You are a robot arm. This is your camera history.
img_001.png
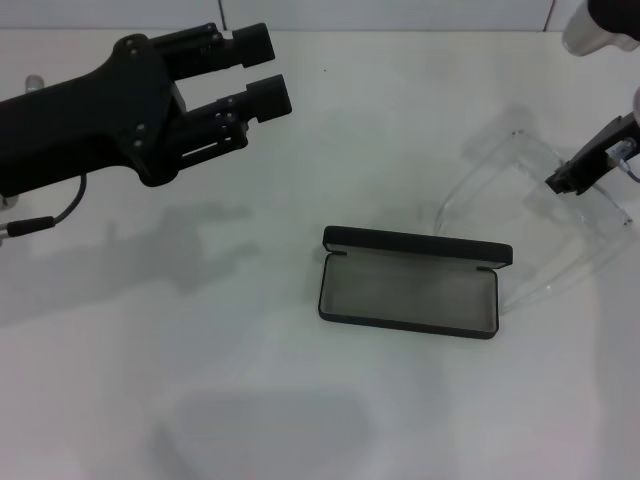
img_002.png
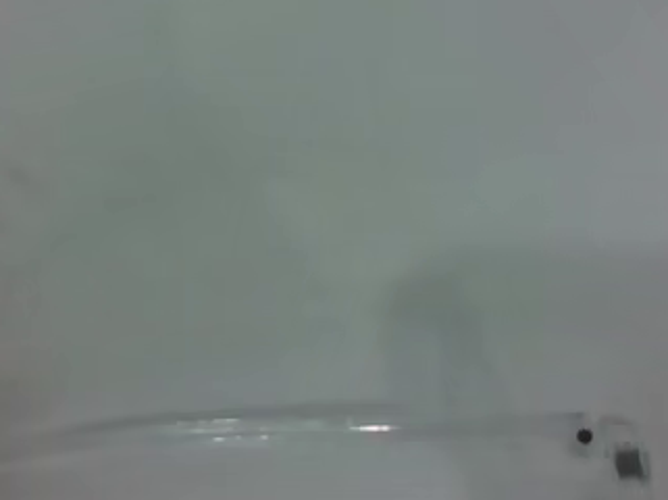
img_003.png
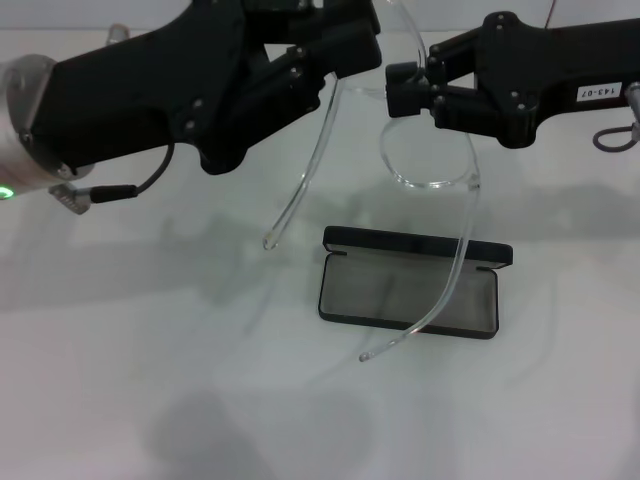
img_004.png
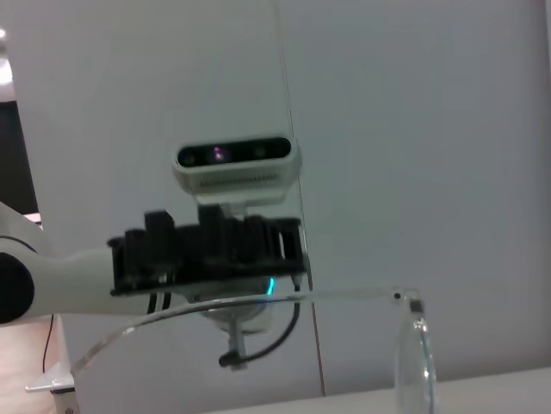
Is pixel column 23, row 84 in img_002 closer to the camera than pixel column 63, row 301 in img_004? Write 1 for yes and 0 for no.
1
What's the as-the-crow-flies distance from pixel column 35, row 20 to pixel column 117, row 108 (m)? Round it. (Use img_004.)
0.17 metres
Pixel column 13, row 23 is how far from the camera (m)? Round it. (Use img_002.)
0.27 metres
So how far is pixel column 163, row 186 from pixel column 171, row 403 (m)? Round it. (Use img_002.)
0.05 metres
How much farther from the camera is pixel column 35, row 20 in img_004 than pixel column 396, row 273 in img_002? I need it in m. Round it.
0.49 metres
